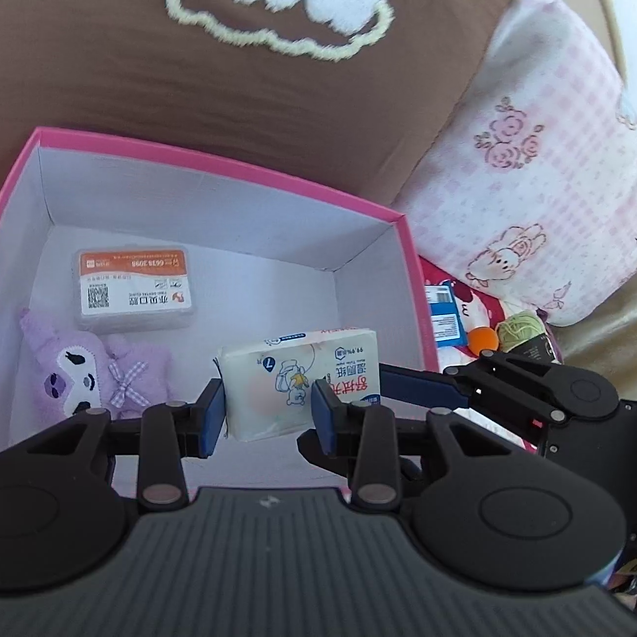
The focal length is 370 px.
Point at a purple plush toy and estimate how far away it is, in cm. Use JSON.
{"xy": [87, 378], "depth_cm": 20.5}
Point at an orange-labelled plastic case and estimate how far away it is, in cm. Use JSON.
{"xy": [134, 289], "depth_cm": 24.7}
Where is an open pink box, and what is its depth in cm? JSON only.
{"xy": [215, 162], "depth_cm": 22.6}
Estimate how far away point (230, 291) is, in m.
0.314
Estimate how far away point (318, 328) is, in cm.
33.7
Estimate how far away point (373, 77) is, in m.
0.224
